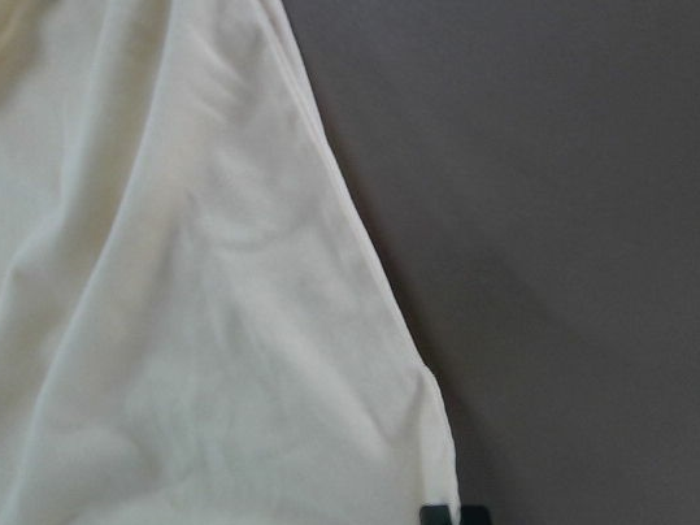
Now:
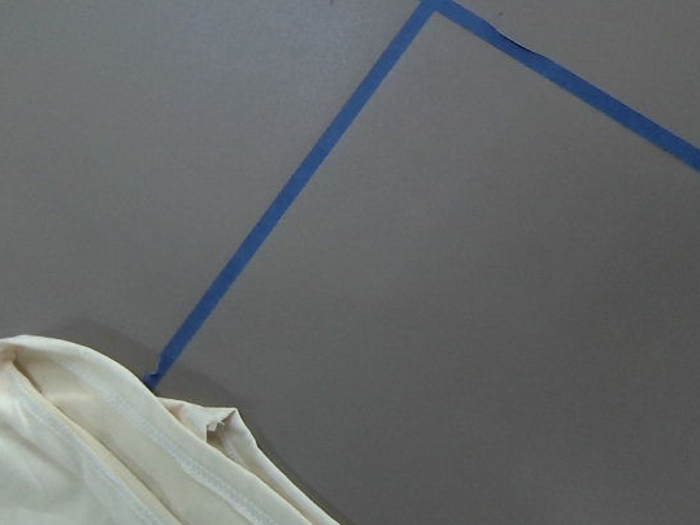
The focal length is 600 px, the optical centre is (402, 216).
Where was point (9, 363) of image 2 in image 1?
out of view
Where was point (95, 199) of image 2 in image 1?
out of view
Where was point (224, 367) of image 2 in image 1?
out of view
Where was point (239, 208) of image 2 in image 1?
out of view
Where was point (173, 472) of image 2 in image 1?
out of view
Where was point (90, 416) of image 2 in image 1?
out of view
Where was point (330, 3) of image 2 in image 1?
out of view
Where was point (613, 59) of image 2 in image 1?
out of view
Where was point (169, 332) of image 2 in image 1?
out of view
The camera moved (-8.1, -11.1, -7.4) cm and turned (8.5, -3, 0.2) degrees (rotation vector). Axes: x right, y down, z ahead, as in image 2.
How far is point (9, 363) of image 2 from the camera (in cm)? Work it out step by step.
In image 1: out of view, so can't triangulate
Estimated depth ~ 35.3 cm
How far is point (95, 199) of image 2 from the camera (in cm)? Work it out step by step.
In image 1: out of view, so can't triangulate
Estimated depth ~ 36.8 cm
